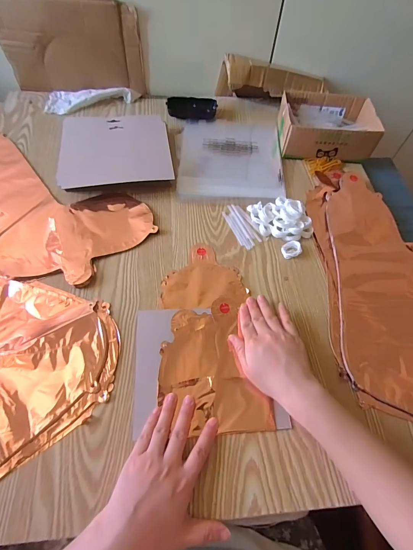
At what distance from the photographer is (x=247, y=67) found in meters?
0.64

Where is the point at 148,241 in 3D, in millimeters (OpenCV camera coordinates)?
(-98, -56, 493)

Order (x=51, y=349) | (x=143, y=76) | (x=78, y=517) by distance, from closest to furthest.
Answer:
(x=78, y=517) < (x=51, y=349) < (x=143, y=76)

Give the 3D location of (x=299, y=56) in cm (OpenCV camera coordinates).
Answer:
(26.2, -61.8, 82.7)

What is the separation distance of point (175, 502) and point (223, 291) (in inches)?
10.20

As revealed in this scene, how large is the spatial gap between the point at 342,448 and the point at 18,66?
90.7 cm

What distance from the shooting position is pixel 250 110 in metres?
0.70

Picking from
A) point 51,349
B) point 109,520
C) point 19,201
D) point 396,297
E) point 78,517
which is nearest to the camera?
point 109,520

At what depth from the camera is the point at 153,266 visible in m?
0.47

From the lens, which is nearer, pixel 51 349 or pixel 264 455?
pixel 264 455

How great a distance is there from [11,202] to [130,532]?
518 mm

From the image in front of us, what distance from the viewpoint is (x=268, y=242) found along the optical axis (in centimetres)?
50.2

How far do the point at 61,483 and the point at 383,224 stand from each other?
1.961 ft

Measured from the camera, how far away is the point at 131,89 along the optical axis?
67.0cm

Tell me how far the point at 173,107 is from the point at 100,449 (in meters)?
0.66

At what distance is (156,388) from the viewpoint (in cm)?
37.2

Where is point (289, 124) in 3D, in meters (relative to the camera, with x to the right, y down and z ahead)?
(0.159, -0.290, 0.565)

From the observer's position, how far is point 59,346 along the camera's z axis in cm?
39.3

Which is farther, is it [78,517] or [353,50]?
[353,50]

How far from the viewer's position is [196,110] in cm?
66.1

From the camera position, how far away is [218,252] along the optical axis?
487 millimetres

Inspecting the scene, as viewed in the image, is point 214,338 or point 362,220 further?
point 362,220

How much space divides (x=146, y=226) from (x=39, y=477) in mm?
362
